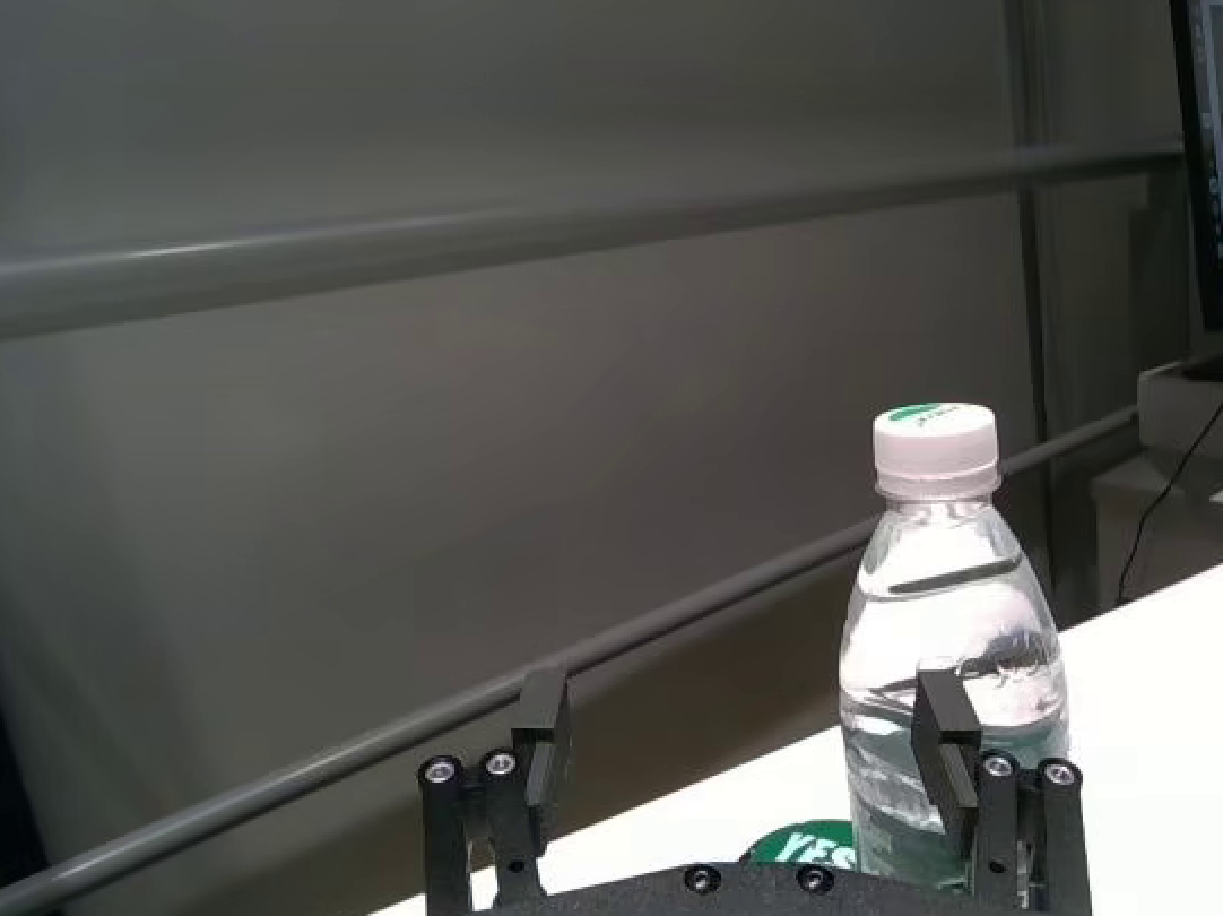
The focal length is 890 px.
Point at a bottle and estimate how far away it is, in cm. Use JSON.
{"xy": [946, 591], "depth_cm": 22.3}
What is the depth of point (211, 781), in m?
0.722
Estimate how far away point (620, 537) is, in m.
0.927
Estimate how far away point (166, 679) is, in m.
0.694
